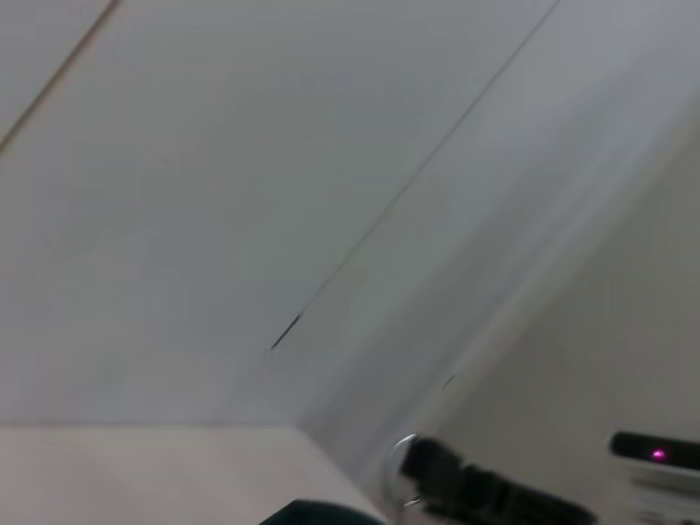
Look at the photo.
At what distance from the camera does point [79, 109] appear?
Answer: 32.5 centimeters
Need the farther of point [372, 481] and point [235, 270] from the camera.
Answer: point [372, 481]
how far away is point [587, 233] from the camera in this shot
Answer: 148.2 centimeters
